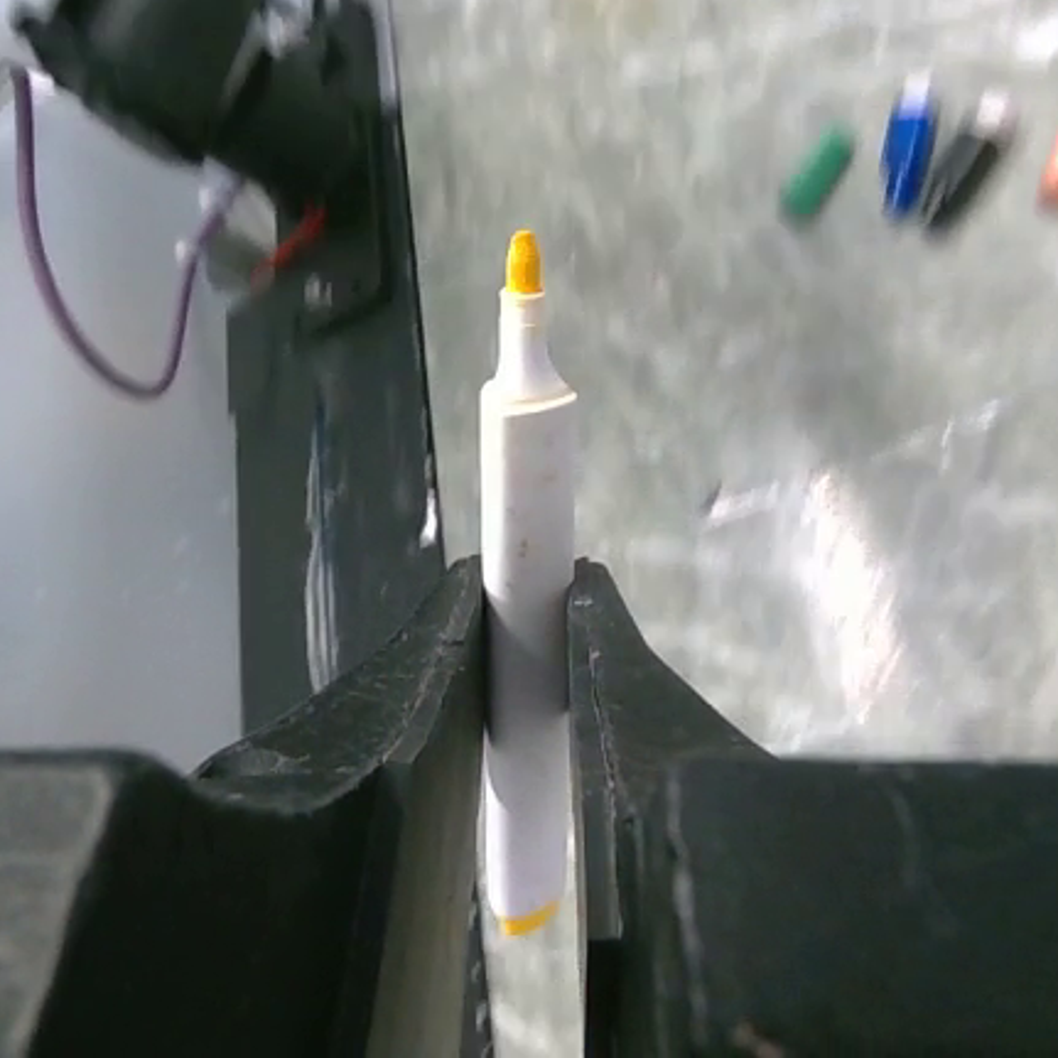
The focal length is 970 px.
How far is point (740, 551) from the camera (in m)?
0.314
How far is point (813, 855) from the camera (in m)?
0.032
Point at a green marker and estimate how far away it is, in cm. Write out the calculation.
Pixel: (803, 197)
Edges: (790, 214), (850, 130)
Size in pixels = √((850 - 790)² + (214 - 130)²) = 103 px
Real size ≈ 3.5 cm
Distance = focal length × real size / size in pixels = 970 × 3.5 / 103 = 33.0 cm
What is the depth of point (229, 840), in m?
0.043
